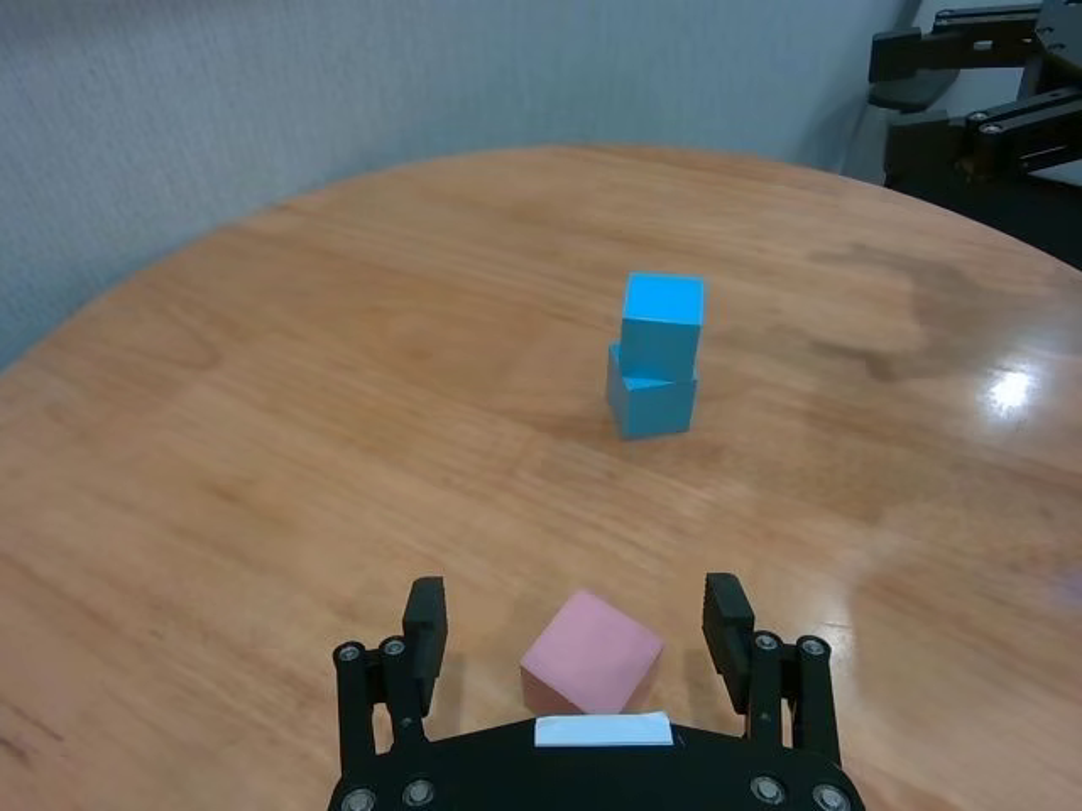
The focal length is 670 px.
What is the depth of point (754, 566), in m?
0.239
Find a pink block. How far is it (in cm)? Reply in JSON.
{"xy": [592, 663], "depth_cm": 18.4}
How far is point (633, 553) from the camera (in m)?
0.245
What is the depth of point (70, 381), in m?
0.327
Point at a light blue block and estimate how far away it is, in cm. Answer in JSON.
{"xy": [663, 304], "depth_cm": 25.3}
